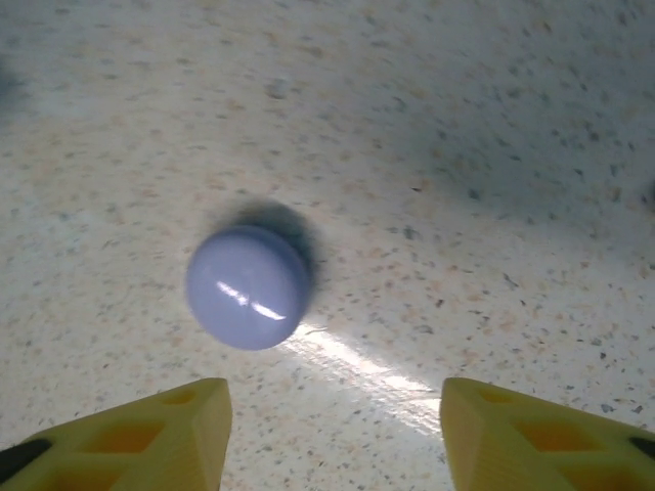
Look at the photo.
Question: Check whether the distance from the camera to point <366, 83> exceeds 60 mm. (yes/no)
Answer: yes

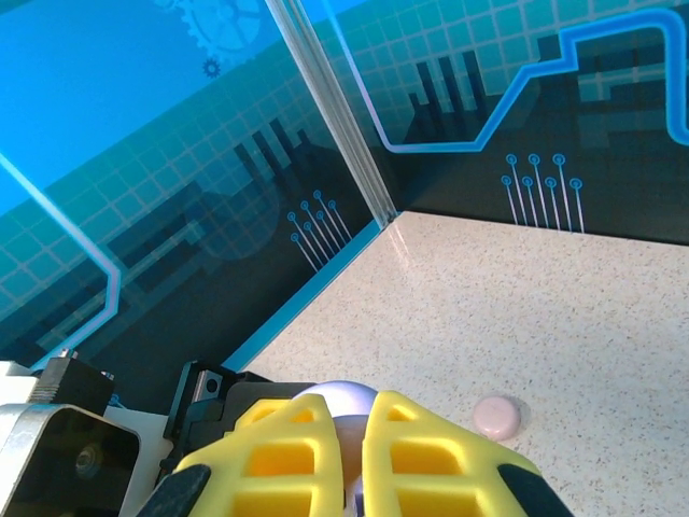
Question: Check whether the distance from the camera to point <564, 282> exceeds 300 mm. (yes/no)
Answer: yes

